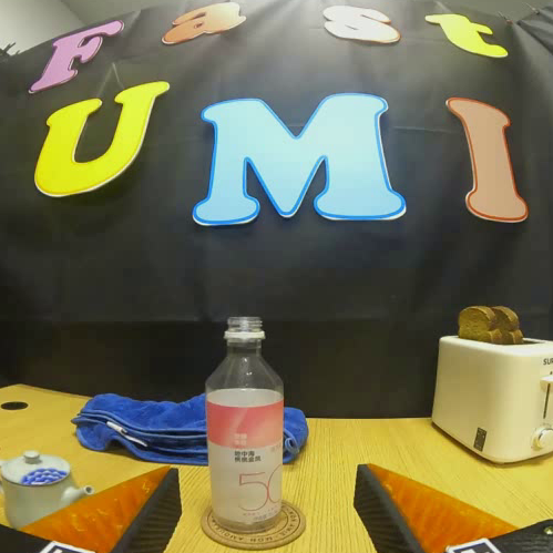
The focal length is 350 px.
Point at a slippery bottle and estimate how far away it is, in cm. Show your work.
Pixel: (243, 386)
Opposite edges: (206, 424), (282, 424)
Apparent span = 282 - 206 = 76 px
Actual span ~ 5.5 cm
Distance from the camera = focal length * actual span / apparent span = 350 * 5.5 / 76 = 25.3 cm
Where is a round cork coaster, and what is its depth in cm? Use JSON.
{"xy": [287, 530], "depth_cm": 25.3}
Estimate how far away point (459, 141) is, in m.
0.524
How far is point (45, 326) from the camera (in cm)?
63.3
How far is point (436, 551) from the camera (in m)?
0.071
